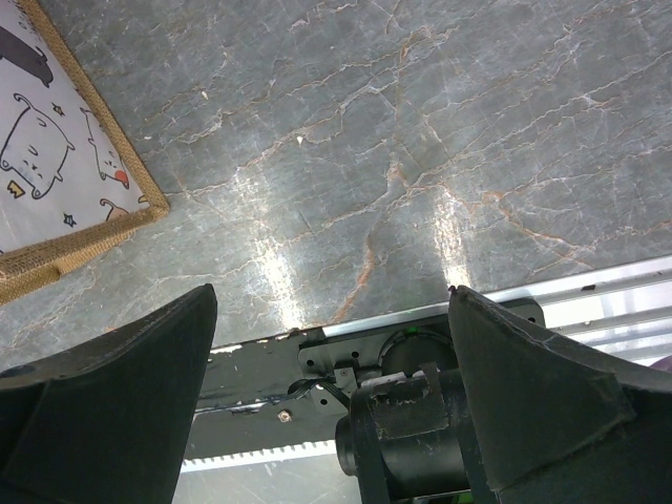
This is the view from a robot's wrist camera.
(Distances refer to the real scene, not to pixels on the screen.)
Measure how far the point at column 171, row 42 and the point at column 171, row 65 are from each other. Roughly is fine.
16mm

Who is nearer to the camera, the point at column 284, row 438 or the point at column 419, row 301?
the point at column 419, row 301

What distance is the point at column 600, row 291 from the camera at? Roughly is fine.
309mm

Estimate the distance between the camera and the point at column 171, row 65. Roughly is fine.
304mm

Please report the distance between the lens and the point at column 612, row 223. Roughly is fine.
294mm

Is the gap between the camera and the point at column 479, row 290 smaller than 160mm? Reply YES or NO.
NO

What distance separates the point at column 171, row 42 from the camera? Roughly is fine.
299mm

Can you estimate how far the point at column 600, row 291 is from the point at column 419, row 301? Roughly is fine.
136mm

